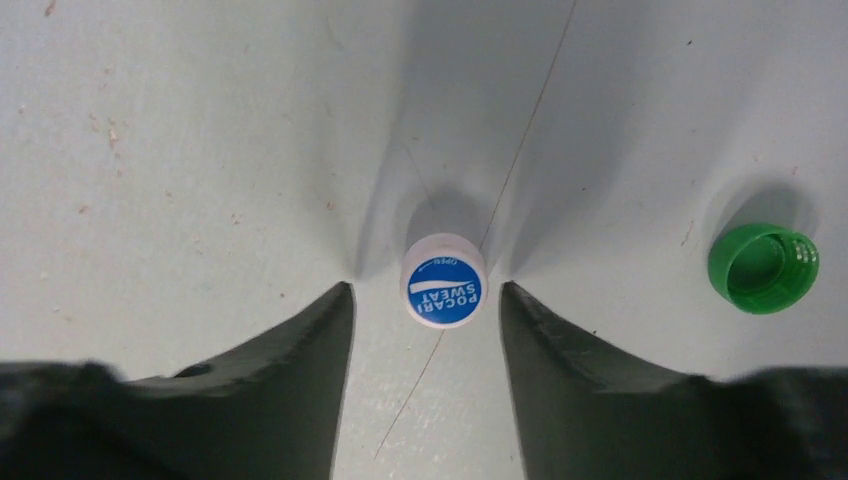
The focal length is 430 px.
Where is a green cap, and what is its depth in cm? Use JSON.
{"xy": [764, 257], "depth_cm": 14.9}
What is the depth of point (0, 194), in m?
0.15
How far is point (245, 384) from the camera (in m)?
0.07
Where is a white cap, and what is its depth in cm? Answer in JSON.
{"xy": [443, 267], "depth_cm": 13.9}
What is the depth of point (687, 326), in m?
0.16
